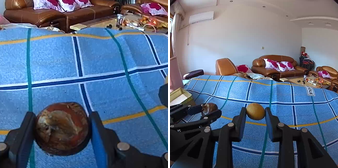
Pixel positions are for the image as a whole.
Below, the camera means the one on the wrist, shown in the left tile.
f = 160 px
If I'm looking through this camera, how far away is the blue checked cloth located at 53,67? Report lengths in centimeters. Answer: 25
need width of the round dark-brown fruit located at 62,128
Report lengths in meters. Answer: 0.04
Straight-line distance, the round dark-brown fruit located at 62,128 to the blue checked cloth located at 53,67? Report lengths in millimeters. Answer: 155
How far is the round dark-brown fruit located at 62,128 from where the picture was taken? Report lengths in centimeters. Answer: 10
